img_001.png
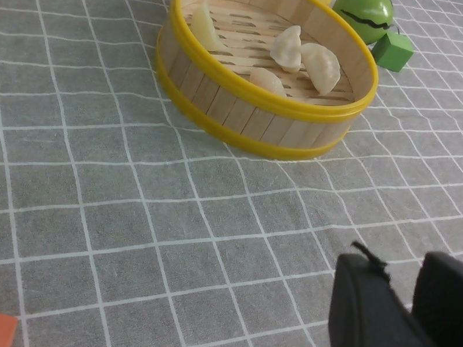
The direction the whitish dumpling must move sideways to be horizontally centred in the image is left.
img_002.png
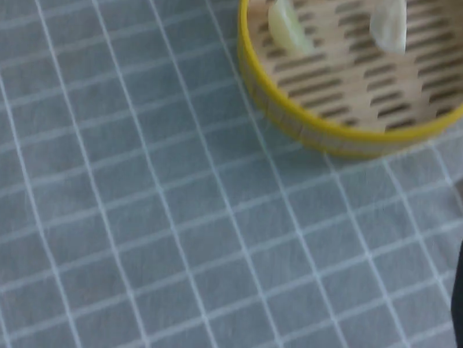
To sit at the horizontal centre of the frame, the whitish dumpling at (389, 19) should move left.
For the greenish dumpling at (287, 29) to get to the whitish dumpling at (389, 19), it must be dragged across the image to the right.
